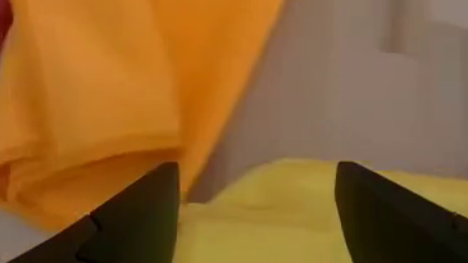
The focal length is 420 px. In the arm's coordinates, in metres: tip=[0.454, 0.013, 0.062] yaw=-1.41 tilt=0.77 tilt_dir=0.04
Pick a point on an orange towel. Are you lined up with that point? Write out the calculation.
Orange towel: at (113, 26)
Going straight down, the gripper lands at: (232, 213)
Gap right in the image ≈ -0.050 m
Gap up in the image ≈ 0.062 m
Image right, in the arm's axes = (cos(yaw), sin(yaw)) = (cos(-1.41), sin(-1.41)) = (0.160, -0.987)
Image up, in the arm's axes = (-sin(yaw), cos(yaw)) = (0.987, 0.160)
Move = gap right × image right + gap up × image up = -0.050 × (0.160, -0.987) + 0.062 × (0.987, 0.160) = (0.053, 0.059) m
Target = tip + move = (0.454, 0.013) + (0.053, 0.059) = (0.507, 0.072) m
Length of the move = √(0.053² + 0.059²) = 0.079 m
Lined up (within 0.02 m)? 0.079 ≥ 0.02, so no
